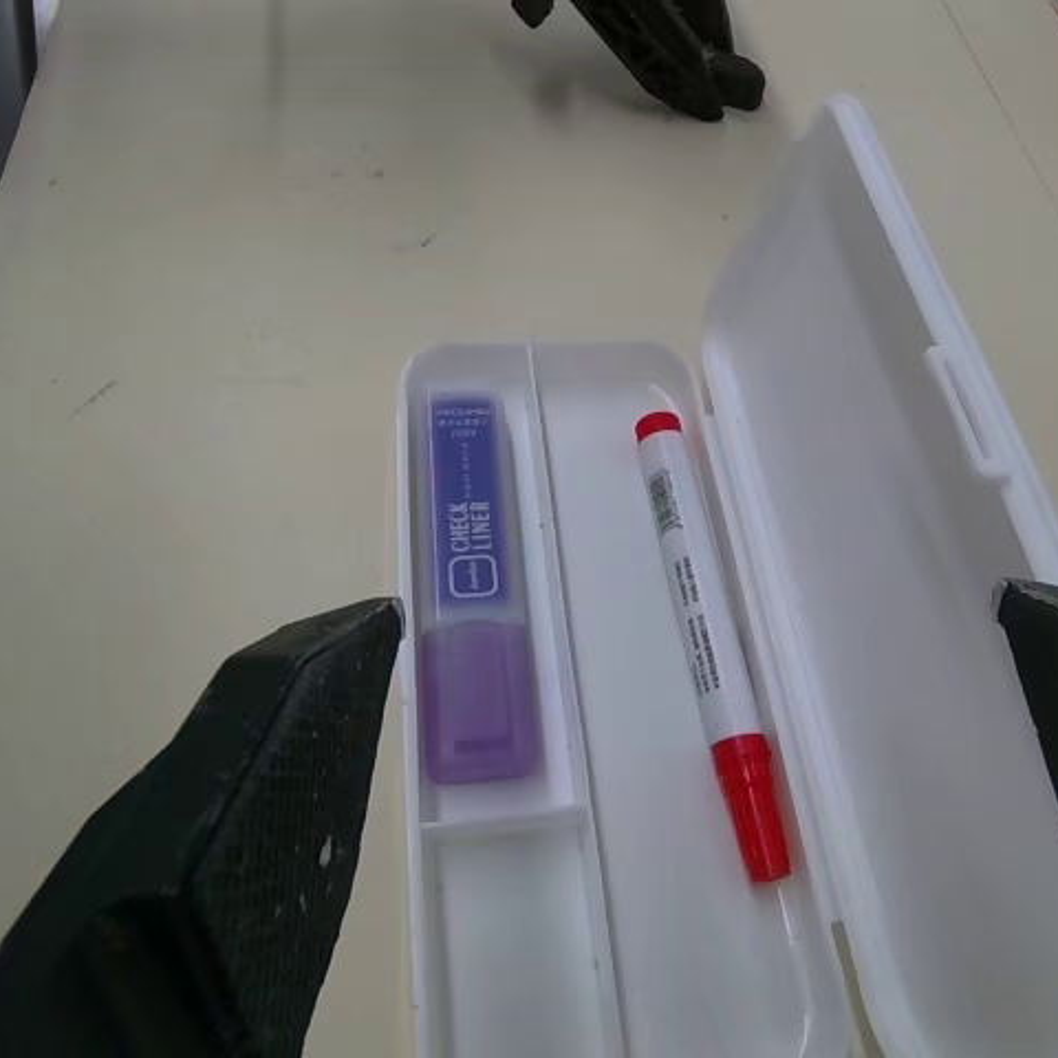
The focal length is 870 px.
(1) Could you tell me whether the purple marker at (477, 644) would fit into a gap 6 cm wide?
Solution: Yes.
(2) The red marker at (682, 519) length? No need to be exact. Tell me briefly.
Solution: About 13 cm, I think.
